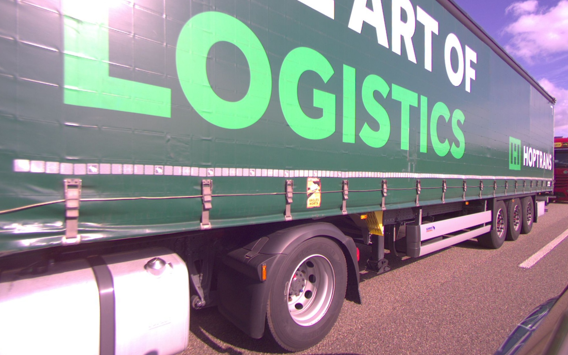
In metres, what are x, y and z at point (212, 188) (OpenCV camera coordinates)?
(-0.46, 0.07, 1.95)

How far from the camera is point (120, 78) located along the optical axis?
5.20 ft

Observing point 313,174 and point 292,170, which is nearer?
point 292,170

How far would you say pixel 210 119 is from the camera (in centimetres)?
196

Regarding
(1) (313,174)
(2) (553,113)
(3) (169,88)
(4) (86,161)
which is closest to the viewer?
(4) (86,161)

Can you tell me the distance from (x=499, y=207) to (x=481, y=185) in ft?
4.45

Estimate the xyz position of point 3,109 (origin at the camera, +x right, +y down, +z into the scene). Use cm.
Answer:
(-120, -28, 129)

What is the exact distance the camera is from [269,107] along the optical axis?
2259mm

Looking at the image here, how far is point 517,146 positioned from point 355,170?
6.03m

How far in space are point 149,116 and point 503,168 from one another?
262 inches

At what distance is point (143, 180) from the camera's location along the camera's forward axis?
171 centimetres

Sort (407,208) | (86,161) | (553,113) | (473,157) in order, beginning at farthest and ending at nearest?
1. (553,113)
2. (473,157)
3. (407,208)
4. (86,161)

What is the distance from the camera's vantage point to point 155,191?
1.72m

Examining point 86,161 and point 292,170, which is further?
point 292,170

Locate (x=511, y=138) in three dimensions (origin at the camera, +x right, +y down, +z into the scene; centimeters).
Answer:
(480, -78, 643)

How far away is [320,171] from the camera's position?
262 centimetres

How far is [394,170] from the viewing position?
10.9 ft

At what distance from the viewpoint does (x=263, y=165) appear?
213 cm

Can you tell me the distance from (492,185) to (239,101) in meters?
5.52

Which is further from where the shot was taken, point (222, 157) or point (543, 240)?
point (543, 240)

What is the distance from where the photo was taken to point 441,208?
5.58 meters

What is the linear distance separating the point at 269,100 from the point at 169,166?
887 mm

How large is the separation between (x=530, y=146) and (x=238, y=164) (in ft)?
27.8
